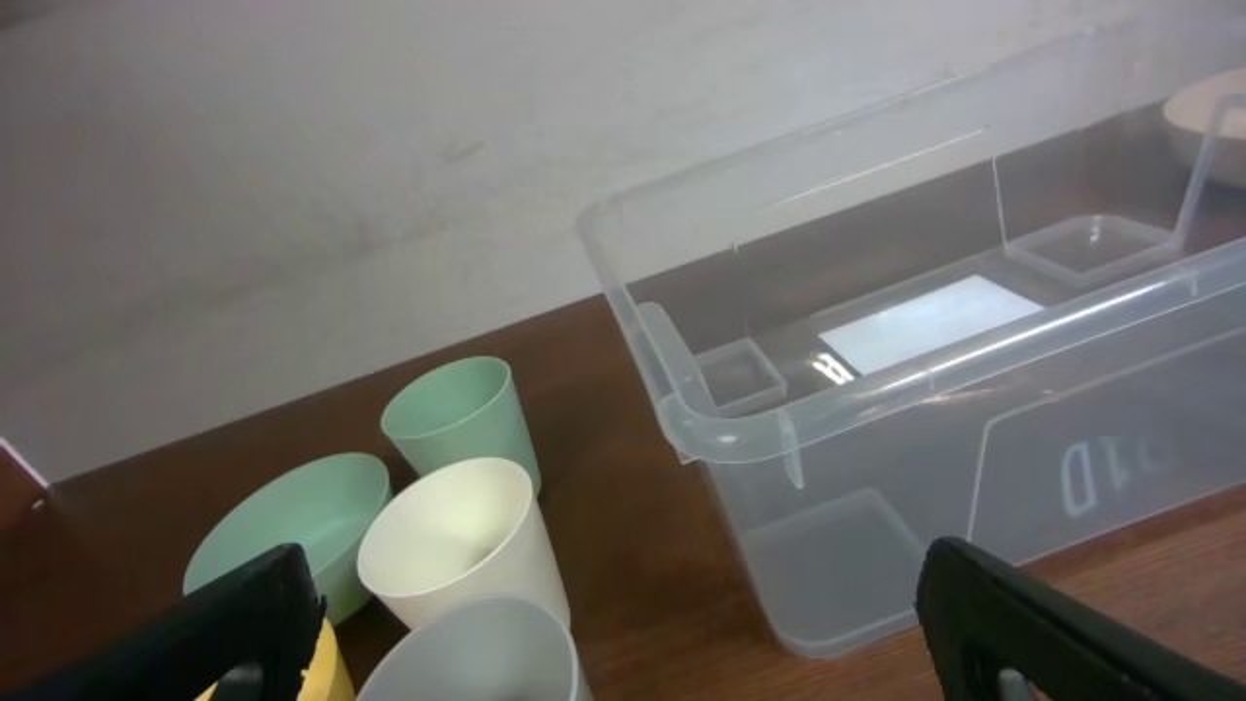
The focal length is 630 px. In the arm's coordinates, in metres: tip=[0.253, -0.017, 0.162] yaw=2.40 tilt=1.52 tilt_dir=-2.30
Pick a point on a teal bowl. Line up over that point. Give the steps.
Teal bowl: pixel (314, 509)
Going straight down, the gripper lands: below the image
Error right in the image ~ -0.257 m
Error up in the image ~ 0.246 m
Image right, in the arm's axes = (cos(yaw), sin(yaw)) = (cos(2.40), sin(2.40)) = (-0.737, 0.675)
Image up, in the arm's axes = (-sin(yaw), cos(yaw)) = (-0.675, -0.737)
Move = error right * image right + error up * image up = -0.257 * (-0.737, 0.675) + 0.246 * (-0.675, -0.737) = (0.023, -0.355) m
Target = tip + move = (0.253, -0.017) + (0.023, -0.355) = (0.276, -0.372) m
Distance to move = sqrt(0.023**2 + (-0.355)**2) = 0.356 m
Lined up to begin with (within 0.02 m)? 0.356 >= 0.02, so no
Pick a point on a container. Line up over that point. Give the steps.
Container: pixel (927, 293)
Going straight down, the gripper lands: below the image
Error right in the image ~ 0.177 m
Error up in the image ~ 0.350 m
Image right, in the arm's axes = (cos(yaw), sin(yaw)) = (cos(2.40), sin(2.40)) = (-0.737, 0.675)
Image up, in the arm's axes = (-sin(yaw), cos(yaw)) = (-0.675, -0.737)
Move = error right * image right + error up * image up = 0.177 * (-0.737, 0.675) + 0.350 * (-0.675, -0.737) = (-0.367, -0.138) m
Target = tip + move = (0.253, -0.017) + (-0.367, -0.138) = (-0.114, -0.155) m
Distance to move = sqrt((-0.367)**2 + (-0.138)**2) = 0.392 m
Lined up to begin with (within 0.02 m)? 0.392 >= 0.02, so no
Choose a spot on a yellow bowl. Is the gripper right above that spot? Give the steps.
Yellow bowl: pixel (331, 668)
Going straight down, the gripper lands: below the image
Error right in the image ~ -0.161 m
Error up in the image ~ 0.096 m
Image right, in the arm's axes = (cos(yaw), sin(yaw)) = (cos(2.40), sin(2.40)) = (-0.737, 0.675)
Image up, in the arm's axes = (-sin(yaw), cos(yaw)) = (-0.675, -0.737)
Move = error right * image right + error up * image up = -0.161 * (-0.737, 0.675) + 0.096 * (-0.675, -0.737) = (0.054, -0.179) m
Target = tip + move = (0.253, -0.017) + (0.054, -0.179) = (0.307, -0.196) m
Distance to move = sqrt(0.054**2 + (-0.179)**2) = 0.187 m
Lined up (within 0.02 m)? 0.187 >= 0.02, so no
